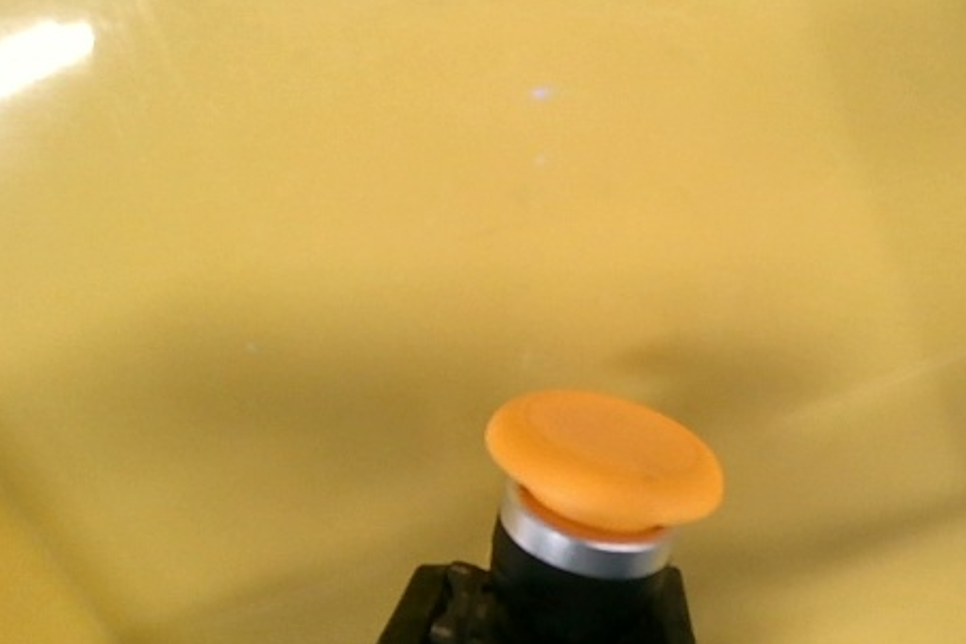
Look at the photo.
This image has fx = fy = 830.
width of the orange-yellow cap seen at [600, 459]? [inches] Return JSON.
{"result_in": 1.5}
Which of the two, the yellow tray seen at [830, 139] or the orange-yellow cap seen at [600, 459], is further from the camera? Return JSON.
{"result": "yellow tray"}
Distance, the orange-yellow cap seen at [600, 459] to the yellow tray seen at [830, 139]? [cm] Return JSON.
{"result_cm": 7.5}
